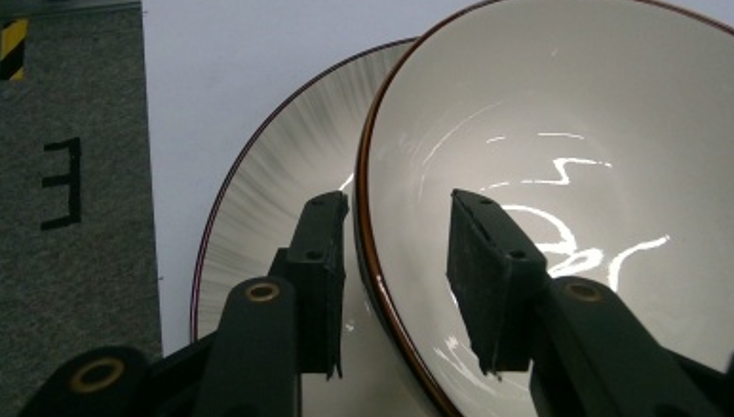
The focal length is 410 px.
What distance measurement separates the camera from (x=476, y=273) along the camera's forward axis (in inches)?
3.03

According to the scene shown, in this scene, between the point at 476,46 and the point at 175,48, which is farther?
the point at 175,48

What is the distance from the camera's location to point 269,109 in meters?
0.168

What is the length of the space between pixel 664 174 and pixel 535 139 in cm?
3.6

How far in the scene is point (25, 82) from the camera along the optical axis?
0.848 metres

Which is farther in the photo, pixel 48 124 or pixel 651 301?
pixel 48 124

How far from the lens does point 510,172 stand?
4.82 inches

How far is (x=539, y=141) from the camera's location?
0.391ft

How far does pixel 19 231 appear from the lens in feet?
2.374

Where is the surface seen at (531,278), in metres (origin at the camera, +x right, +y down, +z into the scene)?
(0.026, 0.011, 0.065)

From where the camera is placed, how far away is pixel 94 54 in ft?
2.931

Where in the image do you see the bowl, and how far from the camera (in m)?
(582, 174), 0.123 m

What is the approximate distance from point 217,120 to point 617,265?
148 millimetres

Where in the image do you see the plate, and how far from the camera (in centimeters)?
(278,176), 13.1 centimeters

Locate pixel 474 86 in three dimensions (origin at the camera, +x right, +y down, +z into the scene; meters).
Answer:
(0.027, -0.031, 0.104)

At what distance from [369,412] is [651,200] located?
10.1cm

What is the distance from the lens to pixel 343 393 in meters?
0.123

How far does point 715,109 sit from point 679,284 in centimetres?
4.6

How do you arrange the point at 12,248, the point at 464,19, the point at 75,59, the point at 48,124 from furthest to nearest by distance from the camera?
1. the point at 75,59
2. the point at 48,124
3. the point at 12,248
4. the point at 464,19
